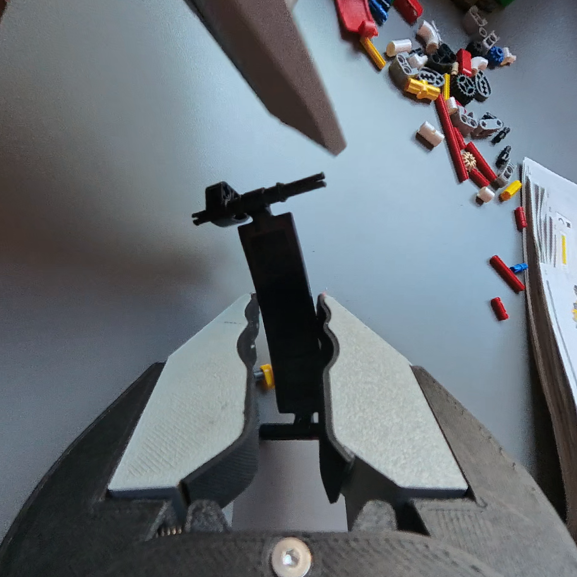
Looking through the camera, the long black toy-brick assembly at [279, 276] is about 14cm away.
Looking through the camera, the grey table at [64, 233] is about 15cm away.
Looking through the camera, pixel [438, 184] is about 23cm away.
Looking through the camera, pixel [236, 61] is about 10cm away.
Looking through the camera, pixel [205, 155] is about 18cm away.
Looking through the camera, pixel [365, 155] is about 22cm away.
